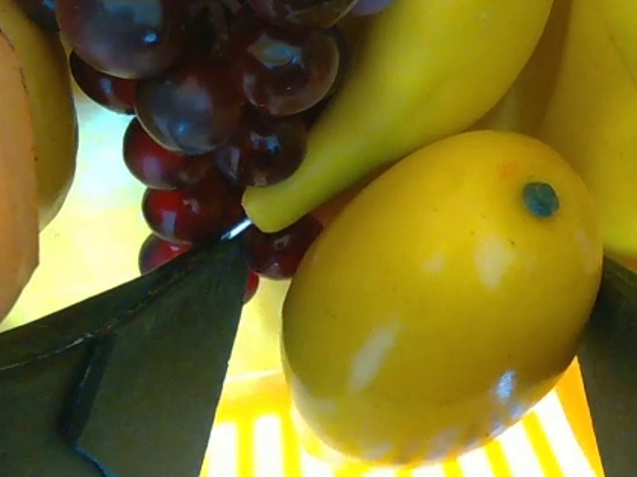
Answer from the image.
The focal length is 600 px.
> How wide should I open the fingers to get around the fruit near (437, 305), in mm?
73 millimeters
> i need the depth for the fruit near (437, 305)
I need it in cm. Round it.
10 centimeters
